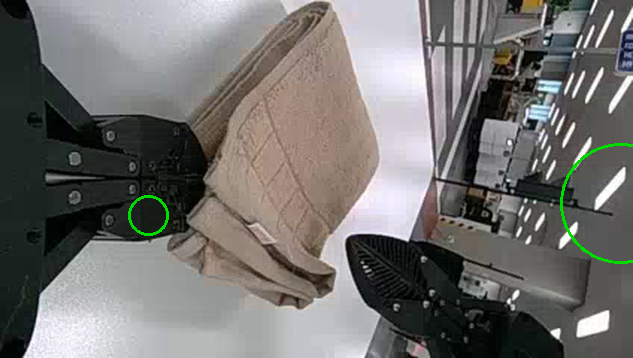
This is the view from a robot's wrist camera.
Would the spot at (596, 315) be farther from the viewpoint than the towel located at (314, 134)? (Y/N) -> Y.
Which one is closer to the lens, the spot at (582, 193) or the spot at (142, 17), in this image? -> spot at (142, 17)
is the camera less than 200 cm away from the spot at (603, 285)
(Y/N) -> N.
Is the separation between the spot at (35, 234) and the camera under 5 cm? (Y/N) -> N.
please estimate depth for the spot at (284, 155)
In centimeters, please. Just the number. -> 23.2
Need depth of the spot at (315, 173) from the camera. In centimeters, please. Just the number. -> 27.2
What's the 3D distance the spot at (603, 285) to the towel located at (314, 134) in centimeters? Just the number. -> 619.4
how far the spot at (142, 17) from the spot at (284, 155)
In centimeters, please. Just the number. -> 11.6
